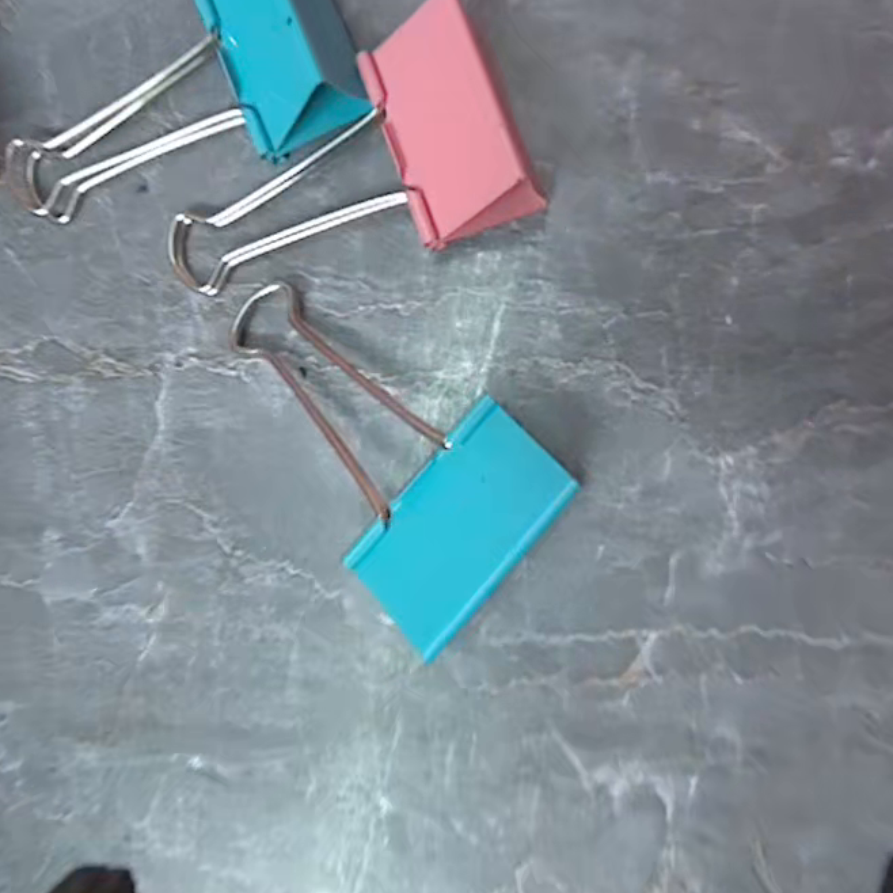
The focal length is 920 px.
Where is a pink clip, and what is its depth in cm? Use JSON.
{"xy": [453, 118], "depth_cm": 22.6}
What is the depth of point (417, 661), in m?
0.229
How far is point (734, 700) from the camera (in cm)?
21.9
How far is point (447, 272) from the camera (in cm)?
23.9
